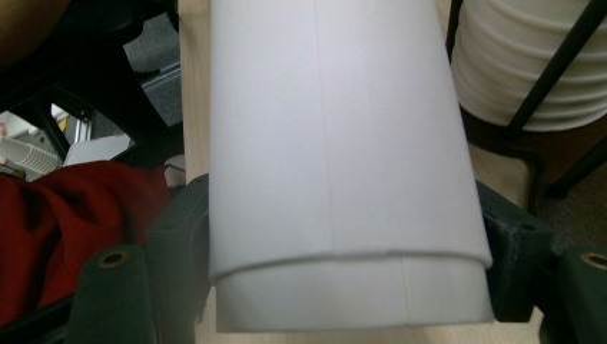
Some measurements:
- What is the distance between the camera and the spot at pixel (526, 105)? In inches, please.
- 5.7in
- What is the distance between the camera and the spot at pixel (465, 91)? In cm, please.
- 17.8cm
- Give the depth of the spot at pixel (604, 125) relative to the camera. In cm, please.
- 16.3cm
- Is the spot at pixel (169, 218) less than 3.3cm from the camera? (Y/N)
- N
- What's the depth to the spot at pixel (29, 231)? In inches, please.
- 10.3in
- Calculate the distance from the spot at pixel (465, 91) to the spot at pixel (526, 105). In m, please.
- 0.037m
